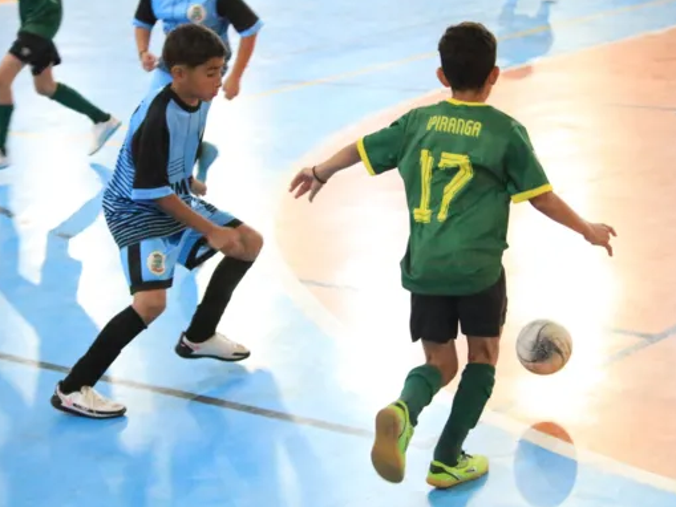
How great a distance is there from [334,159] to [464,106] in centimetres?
60

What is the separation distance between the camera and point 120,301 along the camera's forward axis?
11.0 metres

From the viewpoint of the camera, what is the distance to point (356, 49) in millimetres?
19737

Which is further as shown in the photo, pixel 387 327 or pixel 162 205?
pixel 387 327

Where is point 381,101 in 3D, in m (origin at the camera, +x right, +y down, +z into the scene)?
(0.29, -1.02, 16.49)

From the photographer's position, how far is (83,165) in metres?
14.6

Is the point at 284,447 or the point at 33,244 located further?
the point at 33,244

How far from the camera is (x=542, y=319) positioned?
9242mm

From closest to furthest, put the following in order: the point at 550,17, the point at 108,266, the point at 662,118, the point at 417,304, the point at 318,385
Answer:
the point at 417,304, the point at 318,385, the point at 108,266, the point at 662,118, the point at 550,17

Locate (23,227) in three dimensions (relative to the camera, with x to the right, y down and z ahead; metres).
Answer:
(-1.65, -0.14, 12.85)

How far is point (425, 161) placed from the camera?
7.39m

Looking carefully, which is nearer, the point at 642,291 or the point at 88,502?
the point at 88,502

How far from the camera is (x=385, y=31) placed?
20941 mm

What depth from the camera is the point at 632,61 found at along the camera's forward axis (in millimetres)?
18080

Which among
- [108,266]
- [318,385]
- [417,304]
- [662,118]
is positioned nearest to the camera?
[417,304]

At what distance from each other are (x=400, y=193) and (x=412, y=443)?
5099mm

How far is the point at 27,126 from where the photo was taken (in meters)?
16.1

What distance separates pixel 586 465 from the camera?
8.04 meters

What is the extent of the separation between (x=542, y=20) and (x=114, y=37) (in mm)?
3659

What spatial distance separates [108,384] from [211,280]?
22.9 inches

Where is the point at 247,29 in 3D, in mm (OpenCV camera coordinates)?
(-449, -1113, 12197)

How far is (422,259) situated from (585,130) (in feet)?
25.4

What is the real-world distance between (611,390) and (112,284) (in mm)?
3182
